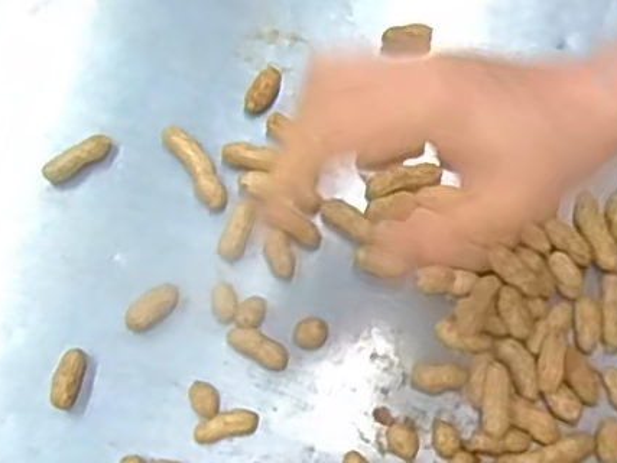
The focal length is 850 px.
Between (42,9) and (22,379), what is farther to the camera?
(42,9)

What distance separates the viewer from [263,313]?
1.442 ft

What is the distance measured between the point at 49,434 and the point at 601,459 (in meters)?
0.274

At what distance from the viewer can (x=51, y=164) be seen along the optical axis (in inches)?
18.37

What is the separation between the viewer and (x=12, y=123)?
48.4 centimetres

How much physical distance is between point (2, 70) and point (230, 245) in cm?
17.2

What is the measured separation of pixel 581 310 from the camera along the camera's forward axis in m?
0.432

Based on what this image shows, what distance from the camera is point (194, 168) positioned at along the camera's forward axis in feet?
1.522

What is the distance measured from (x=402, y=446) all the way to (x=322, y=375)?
0.054 metres

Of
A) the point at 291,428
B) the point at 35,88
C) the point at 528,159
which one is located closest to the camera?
the point at 528,159

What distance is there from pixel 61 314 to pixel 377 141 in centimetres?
23.0

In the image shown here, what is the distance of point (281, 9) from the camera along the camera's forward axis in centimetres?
50.7

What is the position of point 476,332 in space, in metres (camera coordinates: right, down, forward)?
(0.084, 0.050, 0.423)

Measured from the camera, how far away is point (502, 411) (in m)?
0.411

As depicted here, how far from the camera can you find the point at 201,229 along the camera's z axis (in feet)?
1.530

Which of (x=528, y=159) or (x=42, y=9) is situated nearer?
(x=528, y=159)

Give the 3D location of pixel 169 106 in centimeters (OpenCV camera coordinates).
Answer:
(-7.9, -7.1, 48.5)

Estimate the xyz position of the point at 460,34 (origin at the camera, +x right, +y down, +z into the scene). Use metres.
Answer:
(0.088, -0.114, 0.490)

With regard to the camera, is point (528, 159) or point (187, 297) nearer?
point (528, 159)

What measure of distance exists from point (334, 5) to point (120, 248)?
0.190 metres

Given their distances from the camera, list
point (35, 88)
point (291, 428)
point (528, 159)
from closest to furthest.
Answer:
point (528, 159) < point (291, 428) < point (35, 88)

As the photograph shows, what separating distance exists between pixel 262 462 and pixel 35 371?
0.127 m

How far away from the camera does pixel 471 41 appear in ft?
1.615
